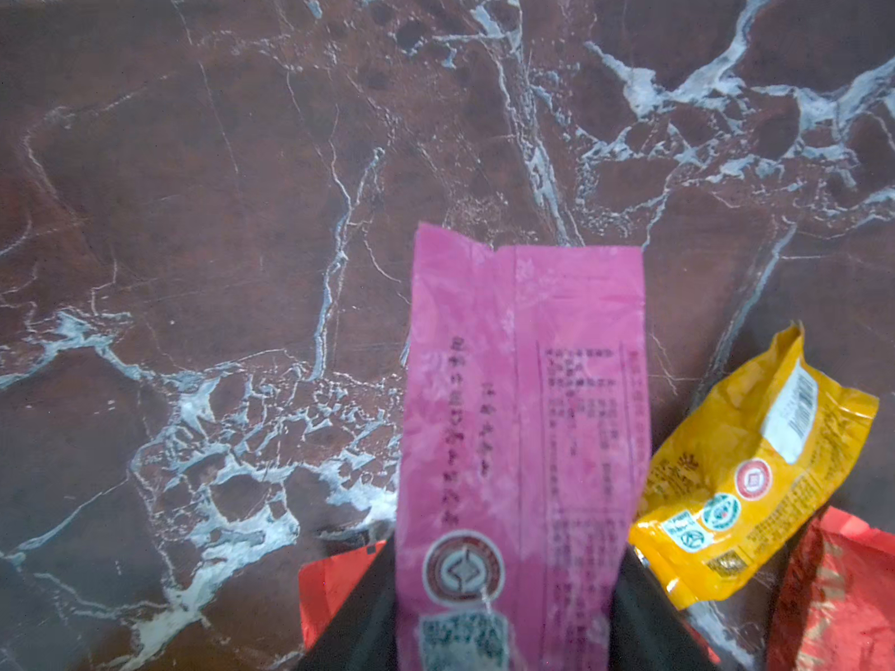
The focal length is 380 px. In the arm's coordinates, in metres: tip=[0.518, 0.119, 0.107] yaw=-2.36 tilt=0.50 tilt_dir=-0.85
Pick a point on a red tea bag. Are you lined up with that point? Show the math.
Red tea bag: at (863, 609)
Going straight down, the gripper lands at: (502, 544)
Offset right in the image ≈ 0.153 m
Offset up in the image ≈ -0.055 m
Image right, in the arm's axes = (cos(yaw), sin(yaw)) = (cos(-2.36), sin(-2.36)) = (-0.710, -0.704)
Image up, in the arm's axes = (-sin(yaw), cos(yaw)) = (0.704, -0.710)
Move = offset right × image right + offset up × image up = 0.153 × (-0.710, -0.704) + (-0.055) × (0.704, -0.710) = (-0.147, -0.069) m
Goal = tip + move = (0.518, 0.119) + (-0.147, -0.069) = (0.371, 0.050) m
Length of the move = √((-0.147)² + (-0.069)²) = 0.162 m
Lined up (within 0.02 m)? 0.162 ≥ 0.02, so no
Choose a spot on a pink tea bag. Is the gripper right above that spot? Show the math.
Pink tea bag: at (516, 409)
Going straight down, the gripper lands at: (502, 544)
Offset right in the image ≈ 0.002 m
Offset up in the image ≈ 0.036 m
Image right, in the arm's axes = (cos(yaw), sin(yaw)) = (cos(-2.36), sin(-2.36)) = (-0.710, -0.704)
Image up, in the arm's axes = (-sin(yaw), cos(yaw)) = (0.704, -0.710)
Move = offset right × image right + offset up × image up = 0.002 × (-0.710, -0.704) + 0.036 × (0.704, -0.710) = (0.024, -0.027) m
Goal = tip + move = (0.518, 0.119) + (0.024, -0.027) = (0.542, 0.092) m
Length of the move = √(0.024² + (-0.027)²) = 0.036 m
Lined up (within 0.02 m)? 0.036 ≥ 0.02, so no
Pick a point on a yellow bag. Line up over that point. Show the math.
Yellow bag: at (751, 464)
Going straight down, the gripper lands at: (502, 544)
Offset right in the image ≈ 0.095 m
Offset up in the image ≈ 0.005 m
Image right, in the arm's axes = (cos(yaw), sin(yaw)) = (cos(-2.36), sin(-2.36)) = (-0.710, -0.704)
Image up, in the arm's axes = (-sin(yaw), cos(yaw)) = (0.704, -0.710)
Move = offset right × image right + offset up × image up = 0.095 × (-0.710, -0.704) + 0.005 × (0.704, -0.710) = (-0.064, -0.070) m
Goal = tip + move = (0.518, 0.119) + (-0.064, -0.070) = (0.454, 0.049) m
Length of the move = √((-0.064)² + (-0.070)²) = 0.095 m
Lined up already (within 0.02 m)? 0.095 ≥ 0.02, so no
